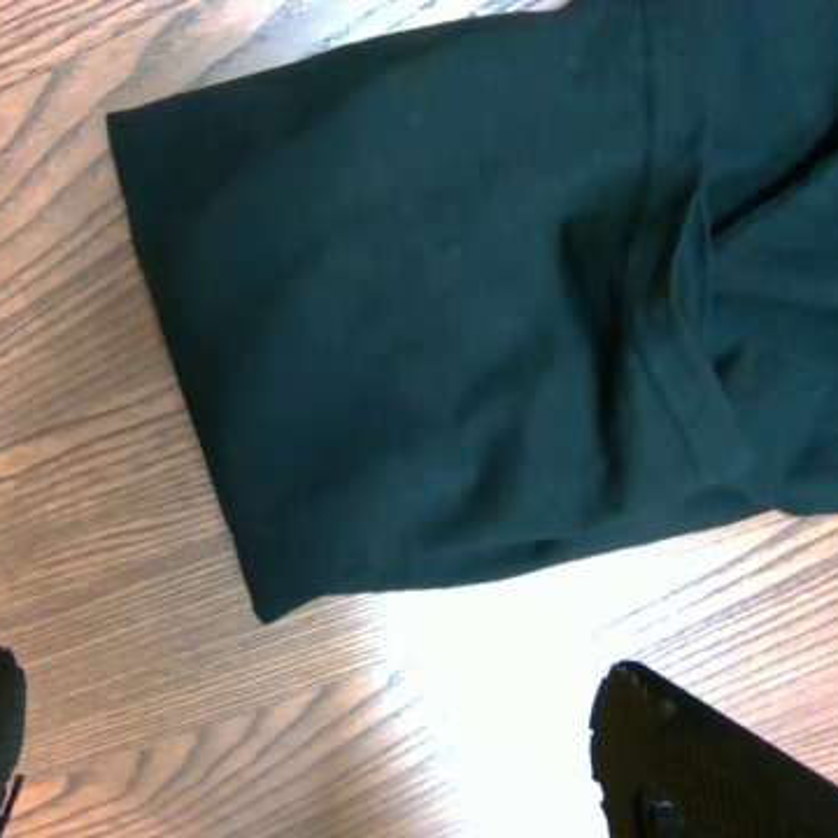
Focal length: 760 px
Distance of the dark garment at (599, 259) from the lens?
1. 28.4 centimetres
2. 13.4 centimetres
1
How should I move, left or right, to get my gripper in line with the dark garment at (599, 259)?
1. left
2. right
2
